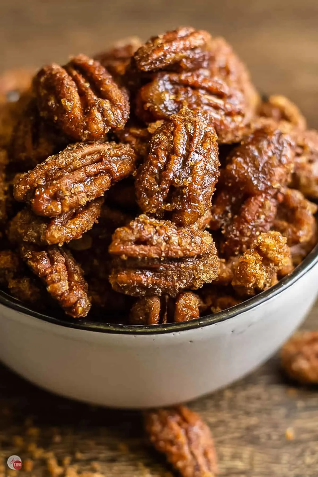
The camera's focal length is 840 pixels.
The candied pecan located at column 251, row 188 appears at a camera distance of 199 mm.
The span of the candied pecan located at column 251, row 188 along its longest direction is 32 mm.
